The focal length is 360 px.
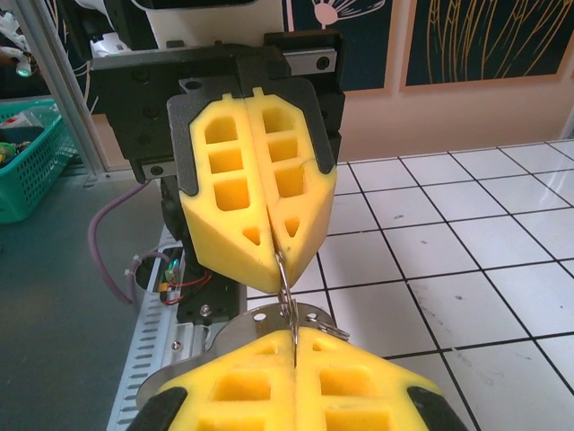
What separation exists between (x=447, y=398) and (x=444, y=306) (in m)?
0.11

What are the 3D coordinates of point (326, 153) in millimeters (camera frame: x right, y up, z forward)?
(13, 22, 117)

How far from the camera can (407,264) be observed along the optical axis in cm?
46.2

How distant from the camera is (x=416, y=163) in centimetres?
66.3

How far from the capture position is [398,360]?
35.8cm

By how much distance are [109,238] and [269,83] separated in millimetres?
498

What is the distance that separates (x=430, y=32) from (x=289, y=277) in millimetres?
683

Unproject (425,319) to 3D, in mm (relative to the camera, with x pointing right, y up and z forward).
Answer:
(155, -112, 394)

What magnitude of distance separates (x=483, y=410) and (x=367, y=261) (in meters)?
0.21

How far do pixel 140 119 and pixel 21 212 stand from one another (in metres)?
0.57

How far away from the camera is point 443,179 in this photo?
616mm

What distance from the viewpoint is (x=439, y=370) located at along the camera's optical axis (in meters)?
0.35

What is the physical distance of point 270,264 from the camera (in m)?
0.10

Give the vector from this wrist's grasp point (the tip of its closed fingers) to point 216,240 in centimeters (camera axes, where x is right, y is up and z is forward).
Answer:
(-2.3, 2.8, 1.4)

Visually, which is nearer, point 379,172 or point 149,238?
point 149,238

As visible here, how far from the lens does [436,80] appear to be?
681 millimetres

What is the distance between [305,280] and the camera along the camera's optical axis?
0.45m

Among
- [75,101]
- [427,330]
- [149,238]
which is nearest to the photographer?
[427,330]

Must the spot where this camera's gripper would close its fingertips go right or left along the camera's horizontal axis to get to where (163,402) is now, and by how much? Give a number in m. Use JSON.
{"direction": "left", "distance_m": 0.023}

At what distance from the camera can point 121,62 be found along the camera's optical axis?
0.12 metres

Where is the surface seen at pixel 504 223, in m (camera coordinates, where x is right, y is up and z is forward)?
(0.319, -0.006, 0.515)

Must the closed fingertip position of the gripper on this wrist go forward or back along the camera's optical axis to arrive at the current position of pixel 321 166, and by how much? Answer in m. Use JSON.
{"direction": "forward", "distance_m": 0.022}

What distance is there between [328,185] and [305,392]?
0.07m

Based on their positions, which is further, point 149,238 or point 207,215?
point 149,238

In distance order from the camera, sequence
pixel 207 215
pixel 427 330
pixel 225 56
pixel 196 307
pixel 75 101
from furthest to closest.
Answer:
1. pixel 75 101
2. pixel 196 307
3. pixel 427 330
4. pixel 225 56
5. pixel 207 215

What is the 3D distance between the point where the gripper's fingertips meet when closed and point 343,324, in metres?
0.32

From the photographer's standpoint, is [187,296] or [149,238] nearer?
[187,296]
